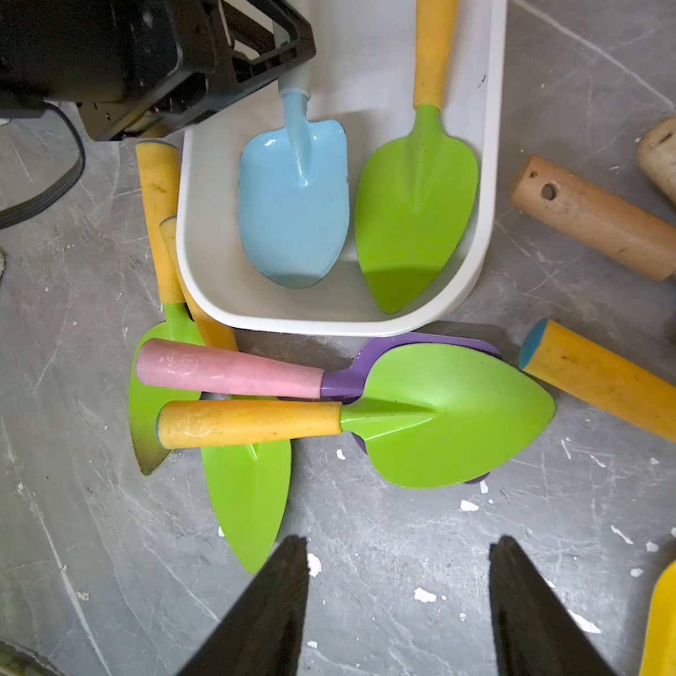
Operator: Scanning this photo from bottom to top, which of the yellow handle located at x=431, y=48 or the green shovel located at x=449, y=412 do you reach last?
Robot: The yellow handle.
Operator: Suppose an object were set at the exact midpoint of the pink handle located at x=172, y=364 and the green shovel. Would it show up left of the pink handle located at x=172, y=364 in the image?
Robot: No.
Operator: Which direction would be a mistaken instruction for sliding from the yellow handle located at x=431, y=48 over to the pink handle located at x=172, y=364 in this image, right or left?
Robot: Right.
